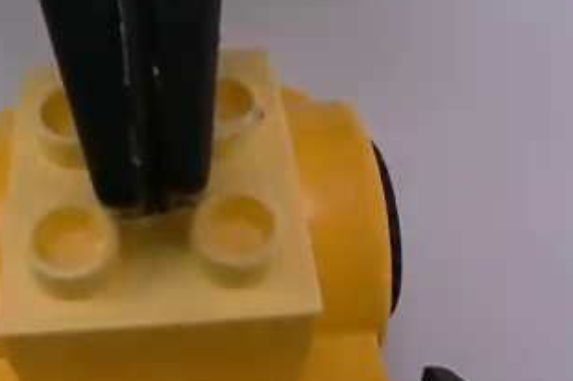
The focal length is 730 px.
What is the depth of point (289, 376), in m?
0.08
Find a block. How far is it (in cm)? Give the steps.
Location: (195, 298)
Endpoints: (2, 242), (304, 214)
Size in the image = √((304 − 2)² + (242 − 214)²) = 303 px
Actual size ≈ 3.1 cm
Distance from the camera = focal length × actual size ÷ size in the image = 730 × 3.1 ÷ 303 = 7.5 cm
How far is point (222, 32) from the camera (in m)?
0.15
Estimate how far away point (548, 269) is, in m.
0.12
